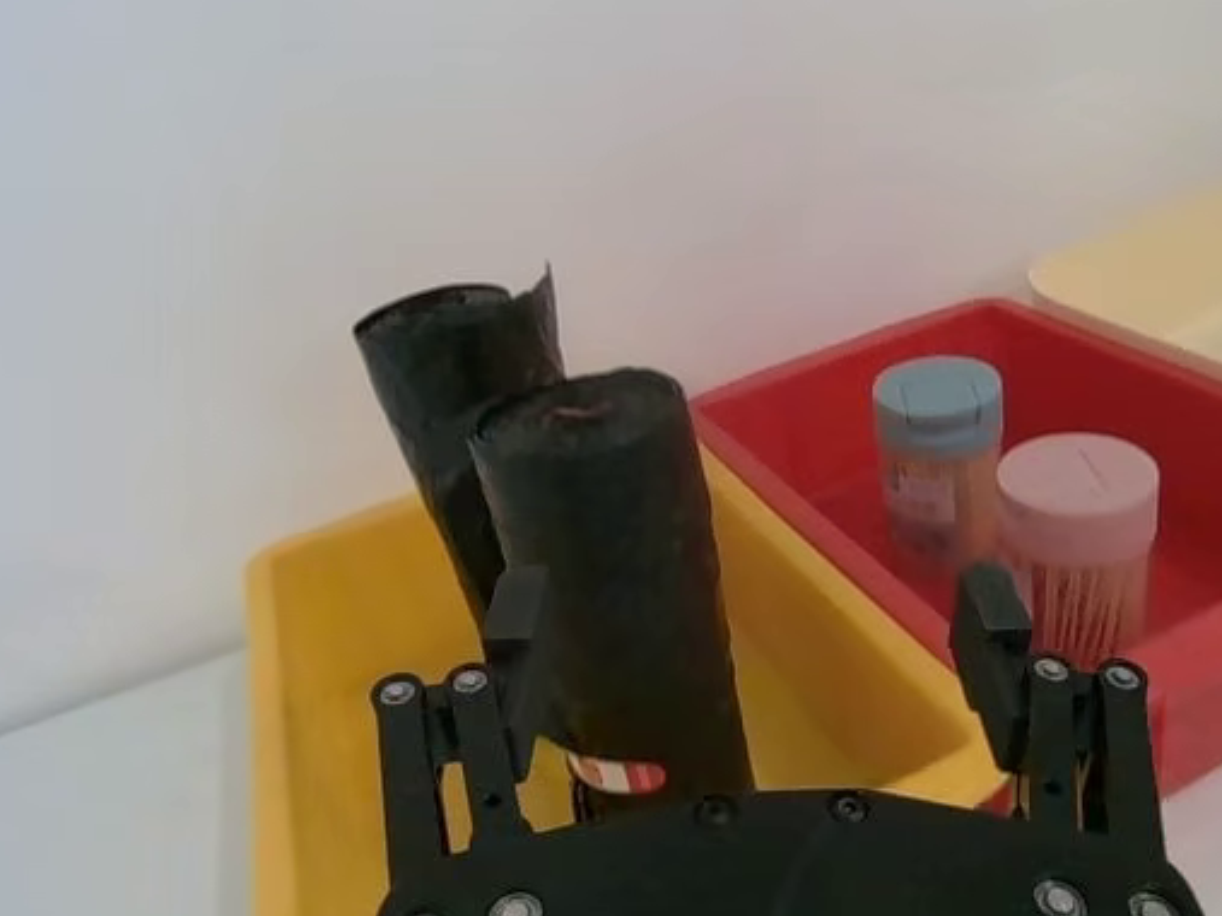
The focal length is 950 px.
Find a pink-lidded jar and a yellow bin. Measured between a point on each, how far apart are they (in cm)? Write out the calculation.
Pink-lidded jar: pixel (1076, 492), depth: about 29.7 cm
Yellow bin: pixel (852, 705), depth: about 29.9 cm
Difference across the image: about 9.7 cm
Depth difference = 29.9 - 29.7 = 0.2 cm
Straight-line distance = sqrt(difference across the image^2 + depth difference^2) = sqrt(9.7^2 + 0.2^2) = 9.7 cm
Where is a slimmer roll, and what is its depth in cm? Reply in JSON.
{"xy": [589, 459], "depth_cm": 19.4}
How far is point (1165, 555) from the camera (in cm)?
38.7
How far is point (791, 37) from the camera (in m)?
0.41
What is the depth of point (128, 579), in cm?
38.7
